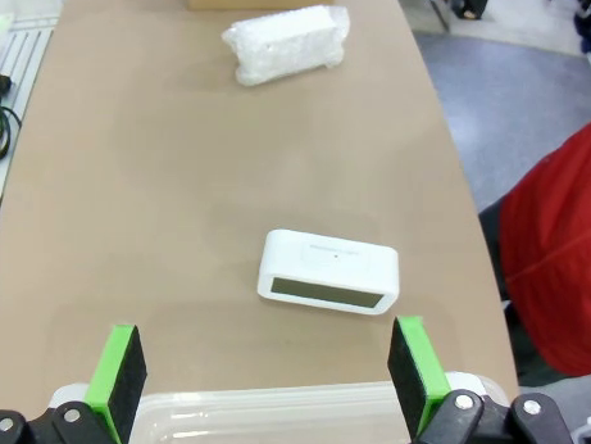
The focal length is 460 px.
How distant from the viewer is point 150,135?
56.9cm

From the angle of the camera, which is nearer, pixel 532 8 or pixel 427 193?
pixel 427 193

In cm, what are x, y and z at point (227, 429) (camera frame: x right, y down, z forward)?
(-6.3, 20.2, 42.0)

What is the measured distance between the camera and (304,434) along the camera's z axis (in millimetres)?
433

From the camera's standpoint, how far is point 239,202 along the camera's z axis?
1.769 ft

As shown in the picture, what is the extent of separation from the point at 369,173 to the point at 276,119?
0.142 meters

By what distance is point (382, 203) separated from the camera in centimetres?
56.5

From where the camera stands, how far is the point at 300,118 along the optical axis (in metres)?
0.612

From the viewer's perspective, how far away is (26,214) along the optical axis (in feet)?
1.611

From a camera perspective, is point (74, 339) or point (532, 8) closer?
point (74, 339)

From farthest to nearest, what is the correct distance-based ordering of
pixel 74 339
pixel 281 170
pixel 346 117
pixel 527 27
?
1. pixel 527 27
2. pixel 346 117
3. pixel 281 170
4. pixel 74 339

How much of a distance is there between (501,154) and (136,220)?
175.2 centimetres

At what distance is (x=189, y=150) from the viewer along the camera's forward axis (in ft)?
1.851

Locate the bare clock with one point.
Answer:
(330, 268)

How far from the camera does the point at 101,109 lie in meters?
0.578

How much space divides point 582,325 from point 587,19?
110.79 inches

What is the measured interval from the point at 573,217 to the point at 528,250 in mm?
118

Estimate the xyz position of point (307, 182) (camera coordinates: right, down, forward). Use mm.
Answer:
(14, -47, 565)
